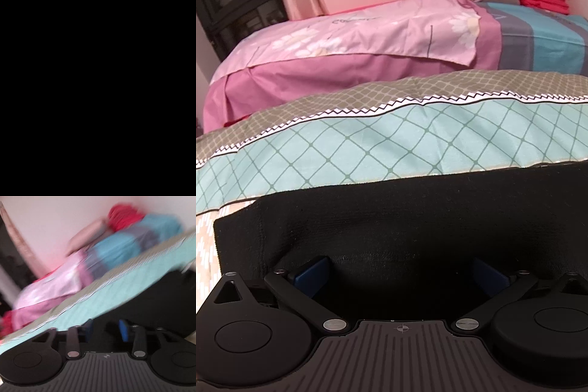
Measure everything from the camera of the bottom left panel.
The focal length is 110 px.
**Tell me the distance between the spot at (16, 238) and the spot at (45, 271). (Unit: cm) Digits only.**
67

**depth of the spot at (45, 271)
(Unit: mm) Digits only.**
1454

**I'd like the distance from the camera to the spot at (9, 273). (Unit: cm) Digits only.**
164

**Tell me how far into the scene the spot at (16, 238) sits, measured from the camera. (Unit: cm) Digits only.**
107

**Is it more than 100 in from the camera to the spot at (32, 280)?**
no

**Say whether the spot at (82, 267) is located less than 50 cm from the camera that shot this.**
no

